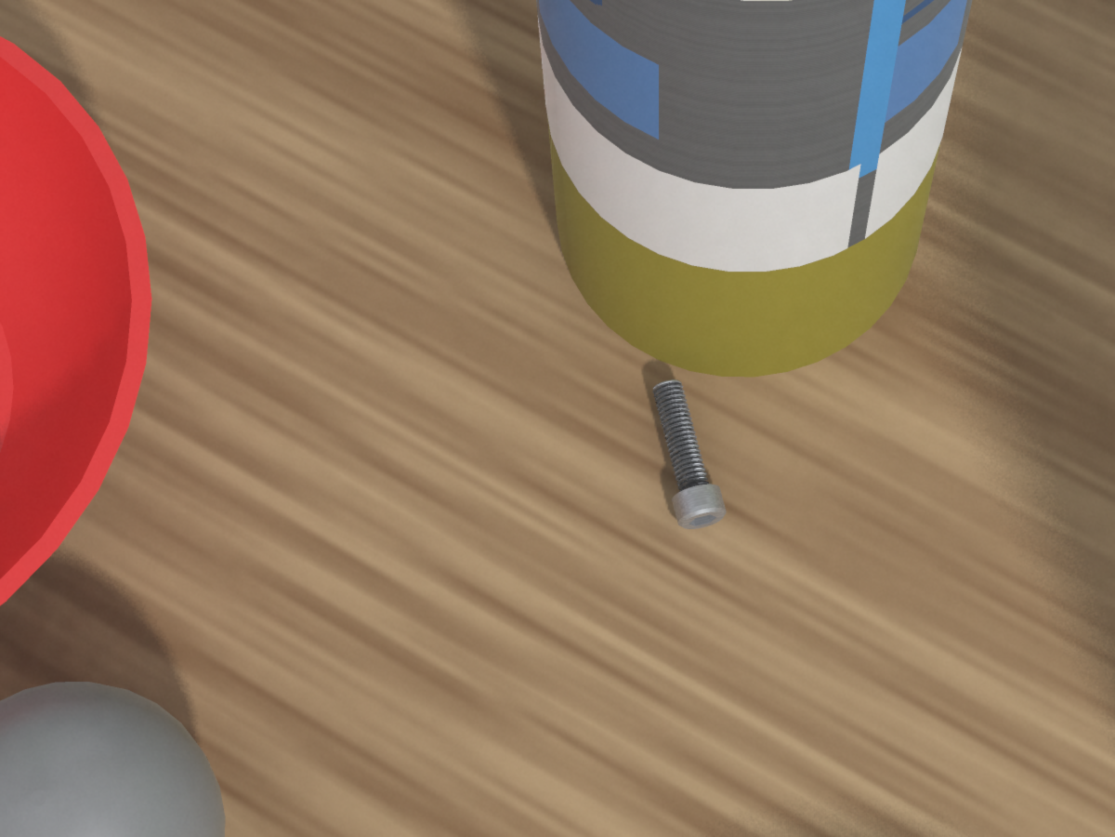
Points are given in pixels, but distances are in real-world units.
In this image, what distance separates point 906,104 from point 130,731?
136 millimetres

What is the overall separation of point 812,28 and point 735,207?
4.8 centimetres

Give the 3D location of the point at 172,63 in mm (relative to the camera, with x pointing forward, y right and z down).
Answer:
(425, -66, -61)

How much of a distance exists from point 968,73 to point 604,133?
10.2 centimetres

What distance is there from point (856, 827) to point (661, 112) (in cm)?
11.6

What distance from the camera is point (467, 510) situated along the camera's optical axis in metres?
0.393

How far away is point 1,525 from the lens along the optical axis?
38.3 cm

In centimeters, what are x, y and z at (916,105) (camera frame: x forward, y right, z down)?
(33.4, 4.8, -4.2)

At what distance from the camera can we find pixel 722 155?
0.330 m

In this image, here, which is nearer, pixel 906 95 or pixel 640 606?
pixel 906 95

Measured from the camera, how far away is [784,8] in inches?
11.59

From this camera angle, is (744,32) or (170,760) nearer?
(744,32)

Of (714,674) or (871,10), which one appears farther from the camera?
(714,674)

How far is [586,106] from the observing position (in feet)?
1.112

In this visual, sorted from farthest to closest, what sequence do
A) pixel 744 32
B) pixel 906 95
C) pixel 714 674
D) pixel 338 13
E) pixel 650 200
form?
1. pixel 338 13
2. pixel 714 674
3. pixel 650 200
4. pixel 906 95
5. pixel 744 32

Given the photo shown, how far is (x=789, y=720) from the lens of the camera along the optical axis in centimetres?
37.9

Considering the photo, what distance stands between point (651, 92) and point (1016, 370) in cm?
10.5

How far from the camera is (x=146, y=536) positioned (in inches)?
15.50

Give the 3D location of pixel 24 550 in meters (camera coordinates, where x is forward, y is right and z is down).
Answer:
(0.367, -0.078, 0.019)

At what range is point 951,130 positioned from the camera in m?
0.415

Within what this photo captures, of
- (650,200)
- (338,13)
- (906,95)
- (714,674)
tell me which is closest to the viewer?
(906,95)

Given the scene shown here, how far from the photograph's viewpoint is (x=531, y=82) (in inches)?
16.58

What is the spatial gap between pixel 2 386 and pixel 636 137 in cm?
12.4
